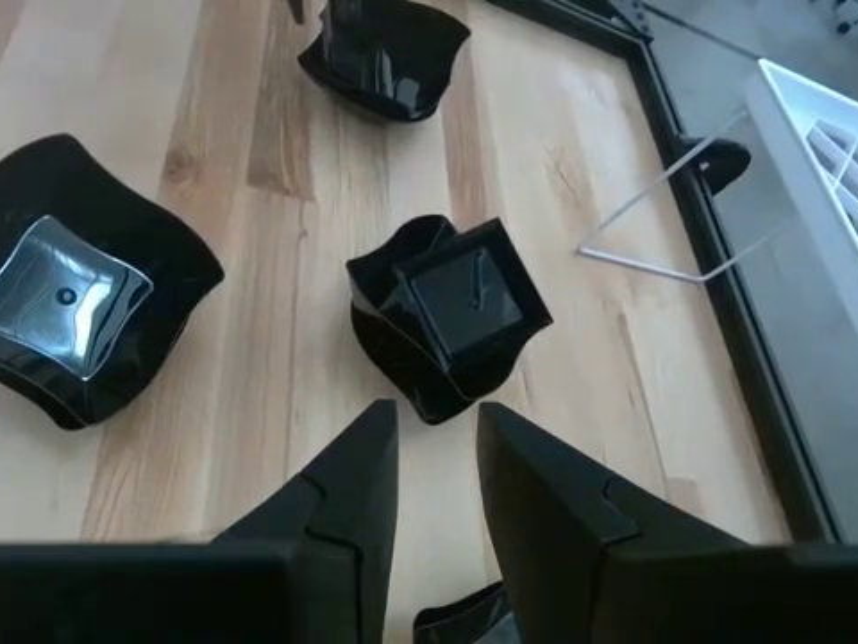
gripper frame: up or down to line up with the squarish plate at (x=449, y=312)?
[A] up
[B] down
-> [B] down
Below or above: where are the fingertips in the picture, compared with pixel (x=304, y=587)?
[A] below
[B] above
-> [B] above
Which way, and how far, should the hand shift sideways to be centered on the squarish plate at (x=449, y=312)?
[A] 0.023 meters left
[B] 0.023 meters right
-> [B] 0.023 meters right
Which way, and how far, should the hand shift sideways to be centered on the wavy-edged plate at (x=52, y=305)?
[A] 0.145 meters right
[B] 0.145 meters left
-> [B] 0.145 meters left
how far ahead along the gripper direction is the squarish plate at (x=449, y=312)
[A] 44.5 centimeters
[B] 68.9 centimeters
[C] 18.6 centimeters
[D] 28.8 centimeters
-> [C] 18.6 centimeters
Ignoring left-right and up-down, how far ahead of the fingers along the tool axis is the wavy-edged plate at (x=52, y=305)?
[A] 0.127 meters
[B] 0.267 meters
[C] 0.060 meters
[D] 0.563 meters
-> [A] 0.127 meters
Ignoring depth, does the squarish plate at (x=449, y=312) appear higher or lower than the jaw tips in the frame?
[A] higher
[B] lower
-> [A] higher
